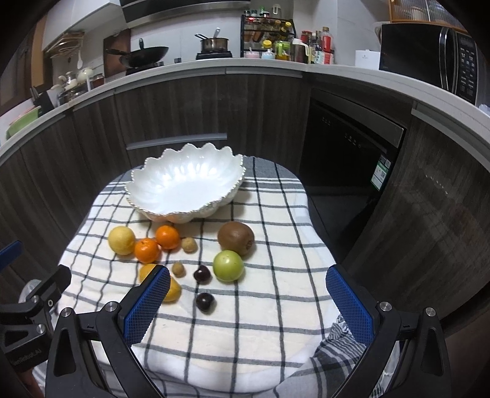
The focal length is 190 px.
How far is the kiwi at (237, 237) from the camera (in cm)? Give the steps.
Real size ≈ 6.0 cm
Edge pixels: (218, 231), (253, 243)
Size in pixels = sqrt((253 - 218)^2 + (243 - 231)^2) = 37 px
Depth = focal length * real size / size in pixels = 190 * 6.0 / 37 = 30.8 cm
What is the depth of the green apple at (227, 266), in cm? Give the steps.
Real size ≈ 4.7 cm
Edge pixels: (222, 250), (233, 280)
Size in pixels = sqrt((233 - 222)^2 + (280 - 250)^2) = 32 px
Depth = focal length * real size / size in pixels = 190 * 4.7 / 32 = 27.9 cm
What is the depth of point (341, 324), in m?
0.209
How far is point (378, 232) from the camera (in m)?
0.402
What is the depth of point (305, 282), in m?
0.278
